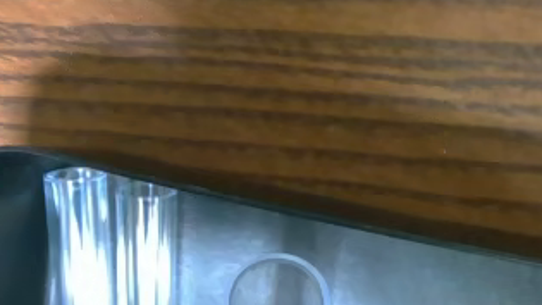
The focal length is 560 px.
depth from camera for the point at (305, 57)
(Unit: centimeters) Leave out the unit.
15.4

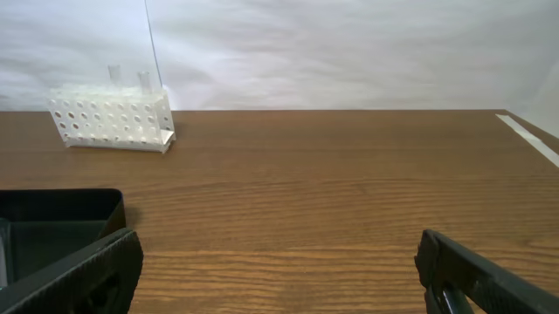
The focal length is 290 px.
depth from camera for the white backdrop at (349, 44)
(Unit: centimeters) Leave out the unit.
56.3

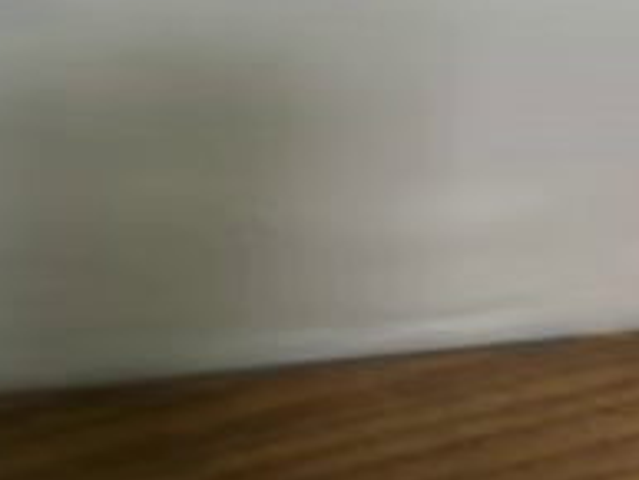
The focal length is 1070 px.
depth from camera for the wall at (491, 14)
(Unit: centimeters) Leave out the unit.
19.8

